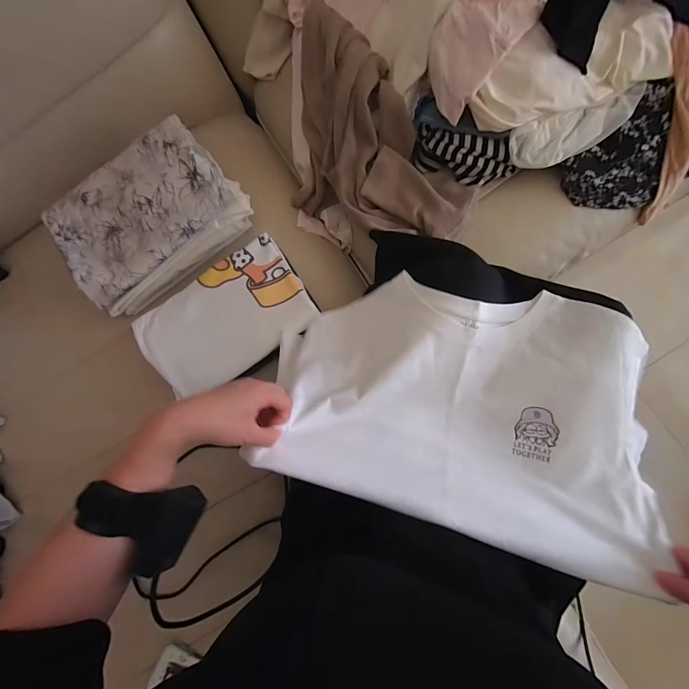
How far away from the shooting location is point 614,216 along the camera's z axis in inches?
19.31

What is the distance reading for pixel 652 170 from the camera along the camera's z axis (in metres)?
0.454

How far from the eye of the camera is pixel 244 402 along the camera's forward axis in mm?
328

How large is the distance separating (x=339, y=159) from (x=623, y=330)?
1.415 ft

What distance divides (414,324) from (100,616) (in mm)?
394

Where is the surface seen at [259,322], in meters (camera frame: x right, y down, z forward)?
(-0.124, -0.032, 0.499)

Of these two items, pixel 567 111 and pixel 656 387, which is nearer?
pixel 567 111

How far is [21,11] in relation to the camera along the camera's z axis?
1.628 feet

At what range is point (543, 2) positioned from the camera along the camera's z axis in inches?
15.04

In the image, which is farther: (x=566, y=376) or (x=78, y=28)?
(x=78, y=28)

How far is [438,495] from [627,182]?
1.609ft

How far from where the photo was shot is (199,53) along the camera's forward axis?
24.82 inches

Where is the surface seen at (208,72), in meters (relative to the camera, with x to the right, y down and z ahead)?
(-0.254, -0.509, 0.652)

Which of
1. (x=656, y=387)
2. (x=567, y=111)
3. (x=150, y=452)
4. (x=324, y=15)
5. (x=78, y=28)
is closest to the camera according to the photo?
(x=150, y=452)

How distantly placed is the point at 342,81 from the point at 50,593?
0.627m

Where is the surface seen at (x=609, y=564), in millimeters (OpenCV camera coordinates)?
(272, 227, 334)

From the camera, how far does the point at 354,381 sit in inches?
16.06

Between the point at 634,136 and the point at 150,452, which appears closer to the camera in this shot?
the point at 150,452

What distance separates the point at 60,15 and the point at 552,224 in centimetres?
78.7

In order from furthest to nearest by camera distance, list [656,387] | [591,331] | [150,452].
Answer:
[656,387]
[591,331]
[150,452]

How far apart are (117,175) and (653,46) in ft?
2.414

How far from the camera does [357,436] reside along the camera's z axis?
1.247ft

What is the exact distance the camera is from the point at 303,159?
58.8 centimetres
